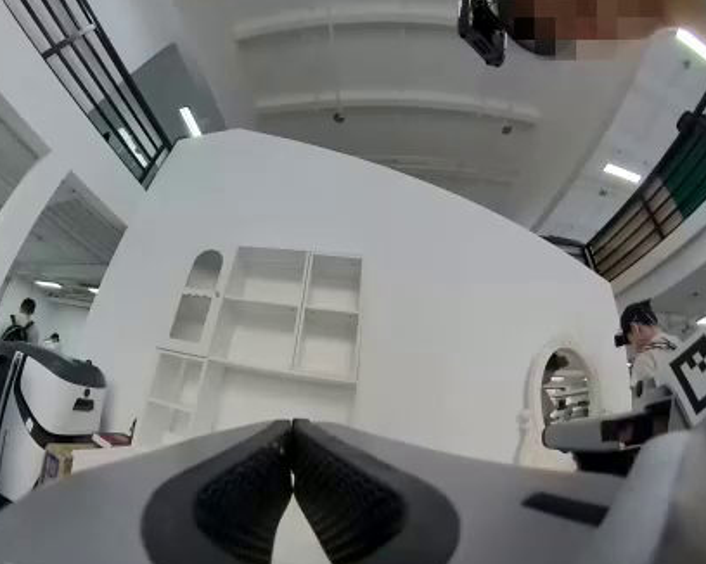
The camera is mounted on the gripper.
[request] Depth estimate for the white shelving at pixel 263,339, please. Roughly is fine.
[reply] It's roughly 1.4 m from the lens.
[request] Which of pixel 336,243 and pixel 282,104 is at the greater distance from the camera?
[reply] I'd go with pixel 282,104.
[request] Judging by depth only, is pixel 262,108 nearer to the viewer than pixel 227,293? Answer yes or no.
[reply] No.
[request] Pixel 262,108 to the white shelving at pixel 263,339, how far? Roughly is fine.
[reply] 5.2 m
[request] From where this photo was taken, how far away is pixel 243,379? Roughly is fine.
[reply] Approximately 1.3 m.
